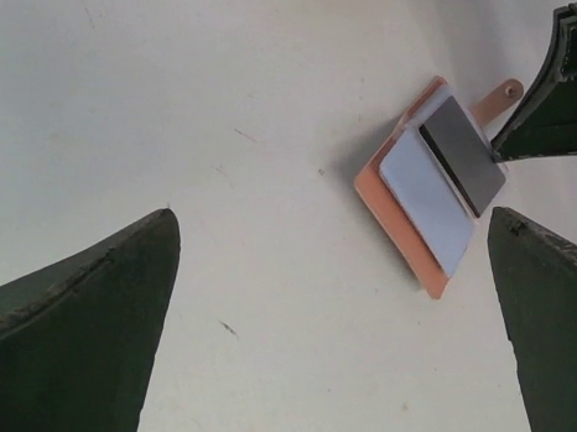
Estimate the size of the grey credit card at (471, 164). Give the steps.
Physical size ≈ 8.1 cm
Endpoints: (436, 111), (493, 197)
Size in pixels = √((493 − 436)² + (197 − 111)²) = 103 px
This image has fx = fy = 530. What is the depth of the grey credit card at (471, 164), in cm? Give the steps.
Distance = focal length × physical size ÷ size in pixels = 530 × 8.1 ÷ 103 = 41.7 cm
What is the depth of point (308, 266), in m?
0.33
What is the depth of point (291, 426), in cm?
29.6
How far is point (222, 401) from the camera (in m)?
0.28
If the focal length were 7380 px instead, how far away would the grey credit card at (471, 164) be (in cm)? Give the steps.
Distance = focal length × physical size ÷ size in pixels = 7380 × 8.1 ÷ 103 = 580.4 cm
